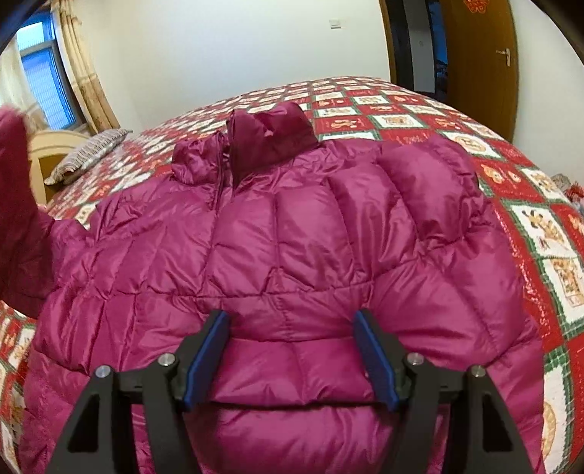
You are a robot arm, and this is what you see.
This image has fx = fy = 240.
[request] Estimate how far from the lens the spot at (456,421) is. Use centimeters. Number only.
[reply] 4.8
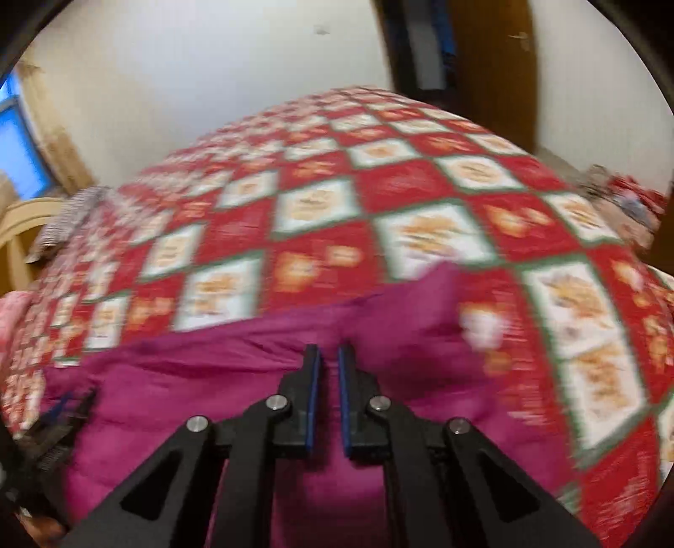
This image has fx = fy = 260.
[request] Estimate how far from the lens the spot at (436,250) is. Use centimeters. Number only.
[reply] 18.6
